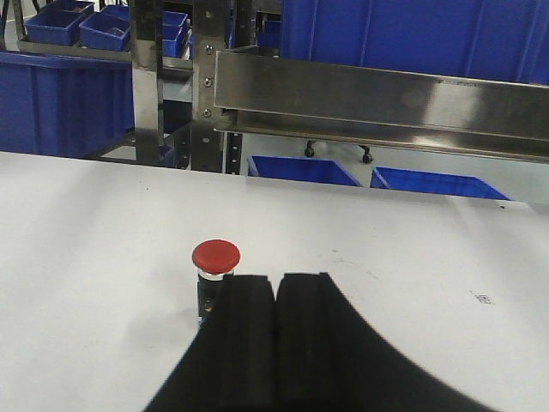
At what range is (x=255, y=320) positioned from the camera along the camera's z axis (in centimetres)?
8.8

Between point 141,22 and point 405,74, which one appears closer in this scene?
point 405,74

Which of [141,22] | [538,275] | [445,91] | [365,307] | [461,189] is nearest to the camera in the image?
[365,307]

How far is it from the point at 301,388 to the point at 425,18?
1.836ft

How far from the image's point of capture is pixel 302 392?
7.0 centimetres

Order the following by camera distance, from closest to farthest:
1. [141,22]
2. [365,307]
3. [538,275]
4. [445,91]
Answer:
[365,307]
[538,275]
[445,91]
[141,22]

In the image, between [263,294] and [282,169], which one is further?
[282,169]

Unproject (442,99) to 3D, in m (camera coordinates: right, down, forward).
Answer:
(0.216, -0.121, 0.548)

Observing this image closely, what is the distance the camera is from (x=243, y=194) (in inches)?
22.47

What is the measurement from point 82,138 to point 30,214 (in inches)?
12.10

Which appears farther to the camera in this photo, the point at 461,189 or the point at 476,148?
the point at 461,189

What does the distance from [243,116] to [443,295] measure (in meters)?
0.34

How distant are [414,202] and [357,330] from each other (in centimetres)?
55.5

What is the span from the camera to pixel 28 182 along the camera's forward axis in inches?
21.45

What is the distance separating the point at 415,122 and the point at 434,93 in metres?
0.04

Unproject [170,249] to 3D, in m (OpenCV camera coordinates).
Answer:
(-0.109, 0.059, 0.448)

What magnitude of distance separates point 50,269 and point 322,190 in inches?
14.09

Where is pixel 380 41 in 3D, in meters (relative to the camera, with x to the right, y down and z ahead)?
(0.135, -0.193, 0.543)

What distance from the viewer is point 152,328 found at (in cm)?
35.2

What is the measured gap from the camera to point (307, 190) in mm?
603

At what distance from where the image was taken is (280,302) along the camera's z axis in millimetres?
96

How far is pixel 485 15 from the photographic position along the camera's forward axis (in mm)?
534

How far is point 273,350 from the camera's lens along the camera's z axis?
80 millimetres
